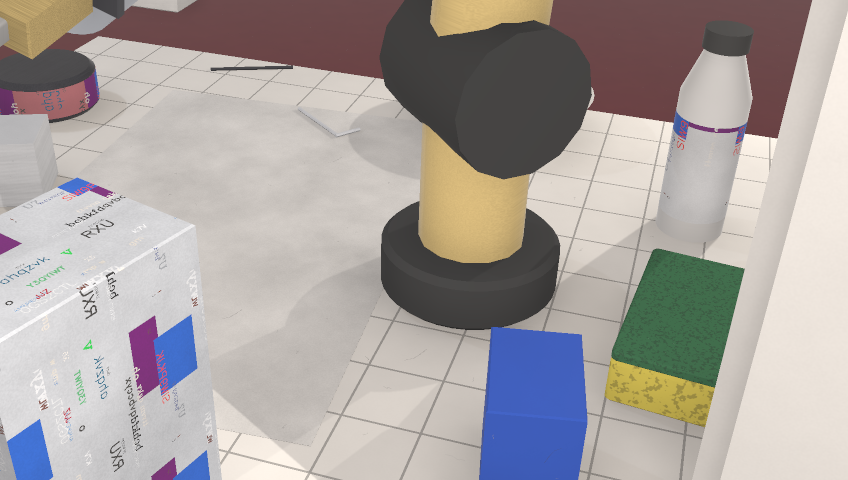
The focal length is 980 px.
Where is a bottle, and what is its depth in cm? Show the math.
Pixel: (707, 136)
Endpoints: (686, 241), (730, 21)
Size in pixels = √((730 − 686)² + (241 − 21)²) = 224 px
Physical size ≈ 15.1 cm
Distance from the camera = focal length × physical size / size in pixels = 980 × 15.1 / 224 = 66.1 cm
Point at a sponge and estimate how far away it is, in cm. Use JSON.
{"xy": [674, 336], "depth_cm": 53.0}
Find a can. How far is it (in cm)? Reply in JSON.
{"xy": [48, 84], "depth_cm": 78.6}
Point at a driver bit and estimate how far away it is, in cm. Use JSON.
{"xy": [250, 68], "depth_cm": 91.2}
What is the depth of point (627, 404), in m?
0.53
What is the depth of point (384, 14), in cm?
308.8
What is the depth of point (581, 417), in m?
0.43
